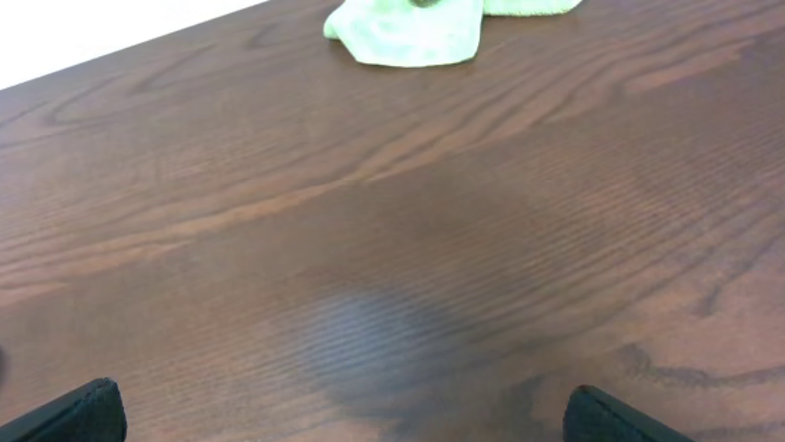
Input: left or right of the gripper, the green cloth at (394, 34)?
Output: right
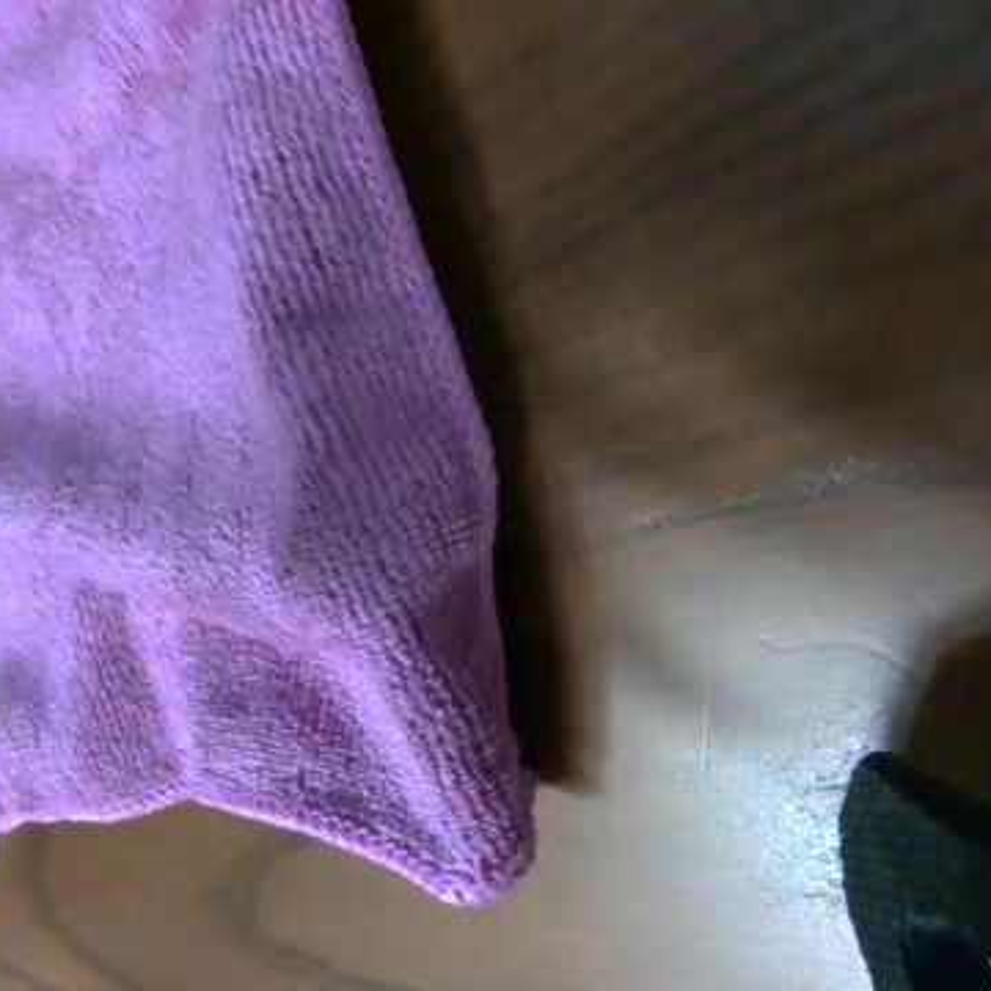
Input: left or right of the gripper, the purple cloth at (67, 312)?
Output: left
